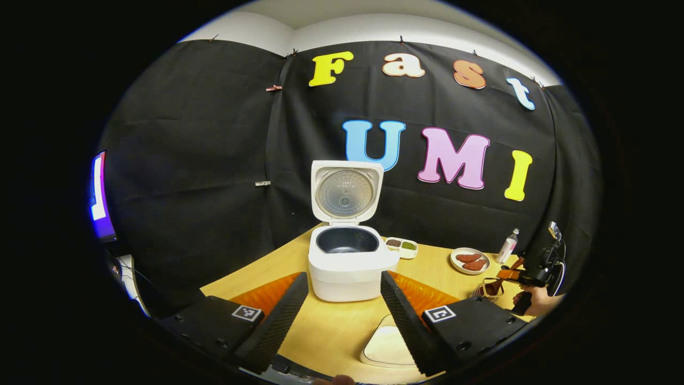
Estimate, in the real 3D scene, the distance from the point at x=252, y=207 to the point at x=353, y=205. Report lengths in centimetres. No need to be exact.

70 centimetres

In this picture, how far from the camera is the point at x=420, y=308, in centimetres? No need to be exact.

8 centimetres

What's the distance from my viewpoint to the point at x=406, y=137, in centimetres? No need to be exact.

73 centimetres

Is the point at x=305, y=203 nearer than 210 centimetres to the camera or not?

Yes

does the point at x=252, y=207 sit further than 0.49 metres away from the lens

Yes

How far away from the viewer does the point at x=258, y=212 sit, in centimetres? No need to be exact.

101 centimetres

